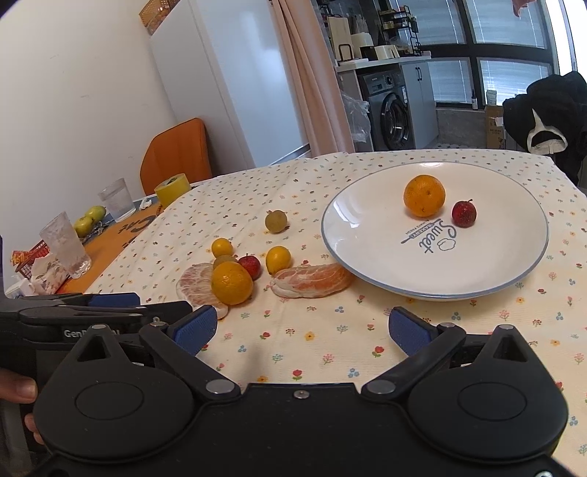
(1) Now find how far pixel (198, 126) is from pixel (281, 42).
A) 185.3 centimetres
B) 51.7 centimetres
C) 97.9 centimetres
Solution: B
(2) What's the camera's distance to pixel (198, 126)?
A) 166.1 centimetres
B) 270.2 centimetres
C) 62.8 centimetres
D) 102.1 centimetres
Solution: D
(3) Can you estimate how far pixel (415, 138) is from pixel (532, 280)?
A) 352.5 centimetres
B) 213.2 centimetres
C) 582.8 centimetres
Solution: B
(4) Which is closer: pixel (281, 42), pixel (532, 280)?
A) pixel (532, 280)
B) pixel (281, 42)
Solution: A
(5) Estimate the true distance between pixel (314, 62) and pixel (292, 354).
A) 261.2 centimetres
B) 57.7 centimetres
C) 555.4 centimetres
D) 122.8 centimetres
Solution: D
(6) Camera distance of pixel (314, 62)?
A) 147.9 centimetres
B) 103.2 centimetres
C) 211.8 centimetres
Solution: B
